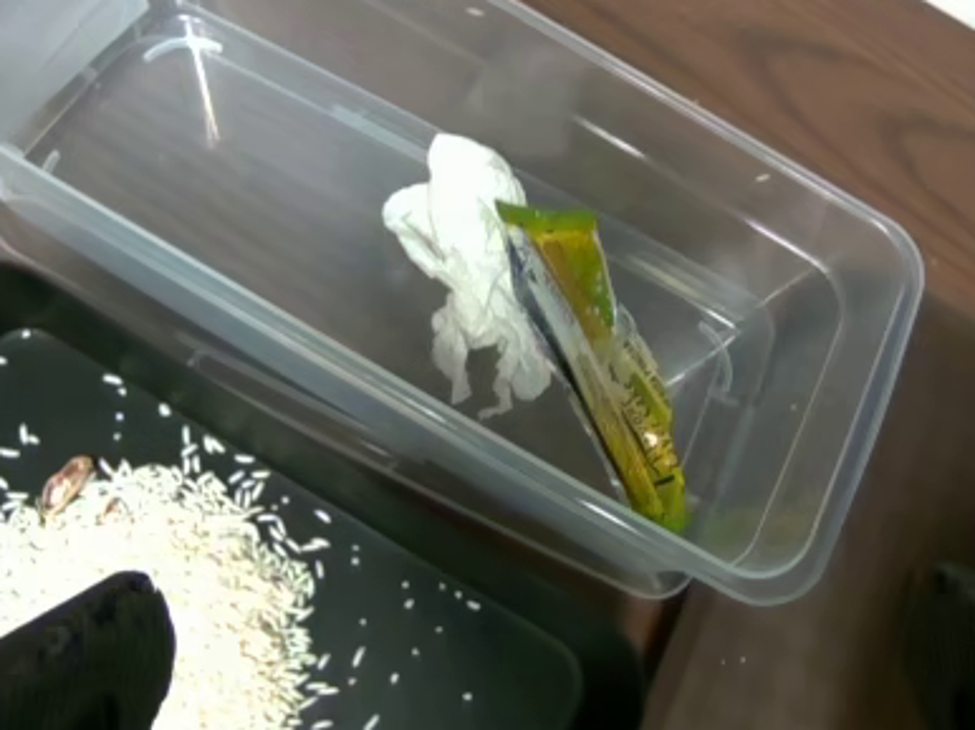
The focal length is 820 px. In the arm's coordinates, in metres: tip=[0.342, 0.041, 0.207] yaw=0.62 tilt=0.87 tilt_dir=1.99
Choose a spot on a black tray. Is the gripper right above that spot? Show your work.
Black tray: pixel (508, 698)
Where the gripper would land: (383, 642)
Error right in the picture ≈ 0.045 m
Error up in the picture ≈ -0.018 m
Picture right, in the arm's axes = (cos(yaw), sin(yaw)) = (cos(0.62), sin(0.62)) = (0.814, 0.581)
Picture up, in the arm's axes = (-sin(yaw), cos(yaw)) = (-0.581, 0.814)
Move = error right · picture right + error up · picture up = 0.045 · (0.814, 0.581) + (-0.018) · (-0.581, 0.814) = (0.047, 0.011) m
Goal = tip + move = (0.342, 0.041) + (0.047, 0.011) = (0.389, 0.052) m
Length of the move = √(0.047² + 0.011²) = 0.048 m
Lined up (within 0.02 m)? 0.048 ≥ 0.02, so no
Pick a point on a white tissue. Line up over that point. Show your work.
White tissue: pixel (440, 218)
Where the gripper would land: (383, 642)
Error right in the picture ≈ 0.007 m
Error up in the picture ≈ 0.150 m
Picture right, in the arm's axes = (cos(yaw), sin(yaw)) = (cos(0.62), sin(0.62)) = (0.814, 0.581)
Picture up, in the arm's axes = (-sin(yaw), cos(yaw)) = (-0.581, 0.814)
Move = error right · picture right + error up · picture up = 0.007 · (0.814, 0.581) + 0.150 · (-0.581, 0.814) = (-0.081, 0.126) m
Goal = tip + move = (0.342, 0.041) + (-0.081, 0.126) = (0.261, 0.167) m
Length of the move = √((-0.081)² + 0.126²) = 0.150 m
Lined up before the move (within 0.02 m)? 0.150 ≥ 0.02, so no
